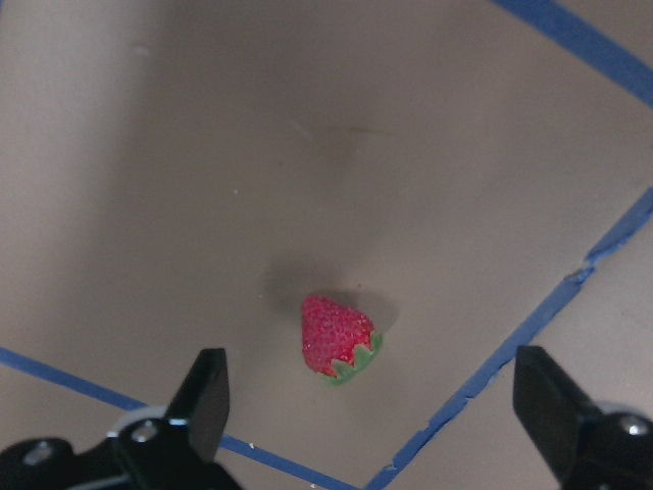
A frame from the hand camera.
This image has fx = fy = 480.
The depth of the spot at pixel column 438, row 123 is 16.7 cm.
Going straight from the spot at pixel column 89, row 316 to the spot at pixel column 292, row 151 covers 11.9 cm.
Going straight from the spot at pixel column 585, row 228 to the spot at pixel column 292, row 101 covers 12.1 cm.
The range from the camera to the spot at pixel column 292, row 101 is 16.6 cm.
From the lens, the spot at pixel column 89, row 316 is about 21.0 cm away.
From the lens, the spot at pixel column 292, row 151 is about 17.3 cm away.
